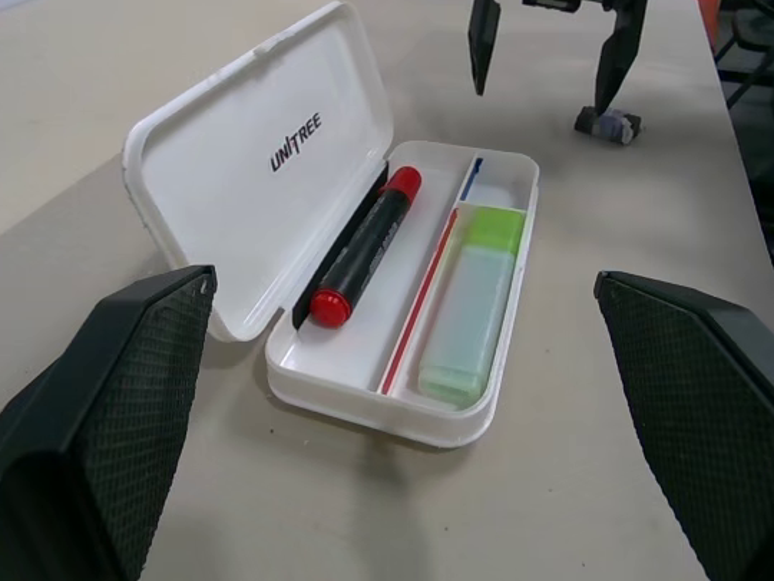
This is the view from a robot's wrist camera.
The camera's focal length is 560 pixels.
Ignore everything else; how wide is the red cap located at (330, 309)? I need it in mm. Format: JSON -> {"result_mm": 16}
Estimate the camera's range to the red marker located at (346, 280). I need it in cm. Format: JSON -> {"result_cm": 22.9}
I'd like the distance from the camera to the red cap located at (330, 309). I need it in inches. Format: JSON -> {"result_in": 8.8}
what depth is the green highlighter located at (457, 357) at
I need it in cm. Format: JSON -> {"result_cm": 20.7}
